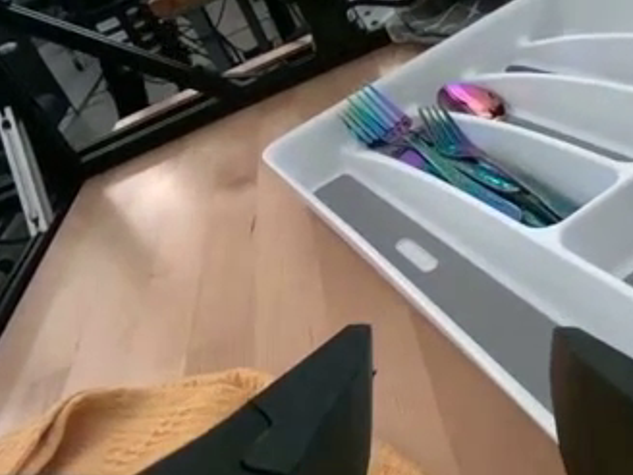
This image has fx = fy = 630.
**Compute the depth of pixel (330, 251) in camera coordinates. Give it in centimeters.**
42.7

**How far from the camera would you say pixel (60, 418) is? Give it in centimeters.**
33.0

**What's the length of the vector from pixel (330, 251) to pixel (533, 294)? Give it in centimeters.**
16.2

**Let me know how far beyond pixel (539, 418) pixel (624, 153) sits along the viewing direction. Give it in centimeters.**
13.9

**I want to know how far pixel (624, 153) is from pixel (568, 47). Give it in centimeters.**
15.1

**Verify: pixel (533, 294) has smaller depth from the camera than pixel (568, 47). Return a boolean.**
True

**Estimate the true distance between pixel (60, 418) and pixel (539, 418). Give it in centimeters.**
23.7

